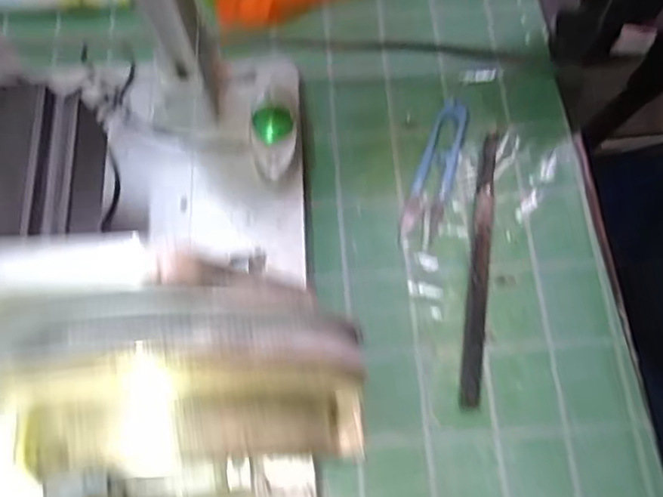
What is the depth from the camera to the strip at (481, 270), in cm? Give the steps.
Opposite edges: (489, 133), (467, 409)
Actual span parallel to the image plane ≈ 16.7 cm
Span in the image = √((489 - 467)² + (409 - 133)²) = 277 px
Focal length ≈ 600 px
Depth = focal length × actual span / span in the image = 600 × 16.7 / 277 = 36.2 cm
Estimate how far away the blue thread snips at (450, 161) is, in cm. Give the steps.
Opposite edges: (459, 100), (407, 247)
Actual span parallel to the image plane ≈ 9.8 cm
Span in the image = √((459 - 407)² + (247 - 100)²) = 156 px
Depth = focal length × actual span / span in the image = 600 × 9.8 / 156 = 37.7 cm
